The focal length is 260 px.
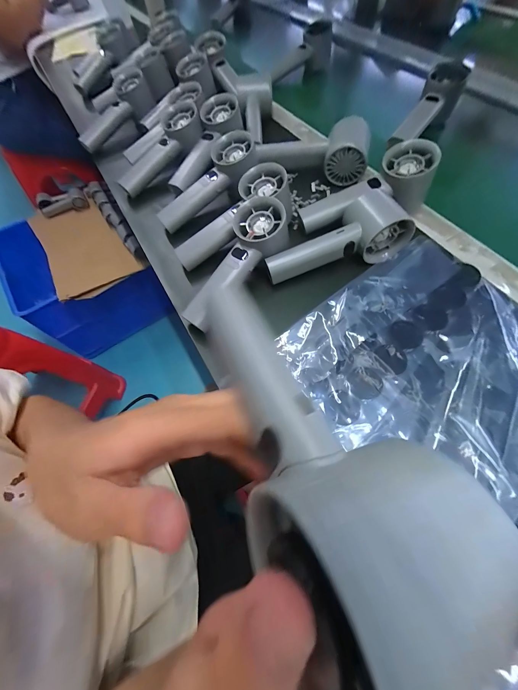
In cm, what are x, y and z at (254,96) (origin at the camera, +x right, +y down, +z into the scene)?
(-0.7, -39.4, 41.3)

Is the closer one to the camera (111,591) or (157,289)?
(111,591)

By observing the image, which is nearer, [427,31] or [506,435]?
[506,435]

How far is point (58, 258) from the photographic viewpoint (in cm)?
113.4

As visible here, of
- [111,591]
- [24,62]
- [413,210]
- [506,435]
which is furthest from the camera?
[24,62]

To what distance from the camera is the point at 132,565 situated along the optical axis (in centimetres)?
28.4

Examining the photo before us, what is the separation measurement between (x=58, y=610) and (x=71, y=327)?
947mm

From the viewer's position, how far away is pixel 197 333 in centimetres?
31.0

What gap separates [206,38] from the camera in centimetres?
49.0

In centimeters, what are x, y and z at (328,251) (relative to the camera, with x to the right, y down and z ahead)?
(7.7, -10.3, 28.8)

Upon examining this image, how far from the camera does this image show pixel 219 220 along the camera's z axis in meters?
0.32

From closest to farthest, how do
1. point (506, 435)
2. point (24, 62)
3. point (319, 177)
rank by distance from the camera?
point (506, 435), point (319, 177), point (24, 62)

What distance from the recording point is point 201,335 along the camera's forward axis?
0.31 m

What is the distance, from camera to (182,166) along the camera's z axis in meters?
0.38

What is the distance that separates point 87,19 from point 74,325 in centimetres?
98.3

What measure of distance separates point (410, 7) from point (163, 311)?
42.73 inches

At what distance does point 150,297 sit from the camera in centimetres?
93.8

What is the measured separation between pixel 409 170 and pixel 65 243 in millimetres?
1282

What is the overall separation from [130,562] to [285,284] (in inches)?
13.92

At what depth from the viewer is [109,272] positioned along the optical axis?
3.918ft

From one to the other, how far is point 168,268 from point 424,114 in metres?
0.45

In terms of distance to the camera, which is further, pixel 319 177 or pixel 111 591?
pixel 319 177

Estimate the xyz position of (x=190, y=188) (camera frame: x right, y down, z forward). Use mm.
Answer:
(-92, -211, 350)
